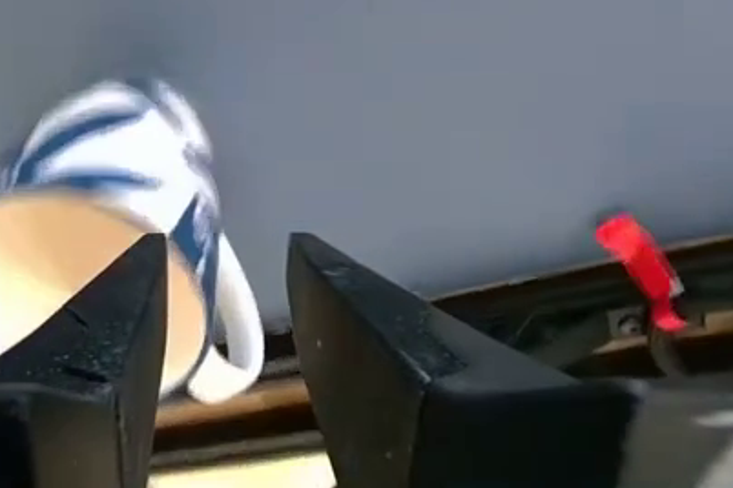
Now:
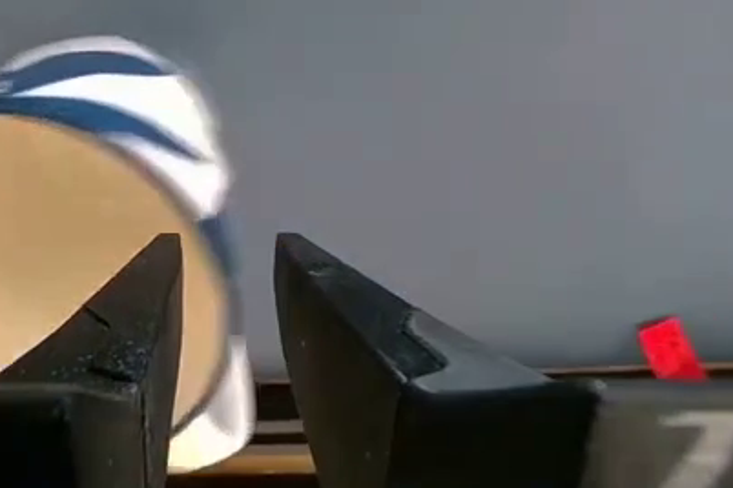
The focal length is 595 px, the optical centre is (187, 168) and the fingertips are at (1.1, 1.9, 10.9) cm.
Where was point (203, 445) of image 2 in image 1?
[219, 381]
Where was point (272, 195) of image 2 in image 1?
[262, 178]
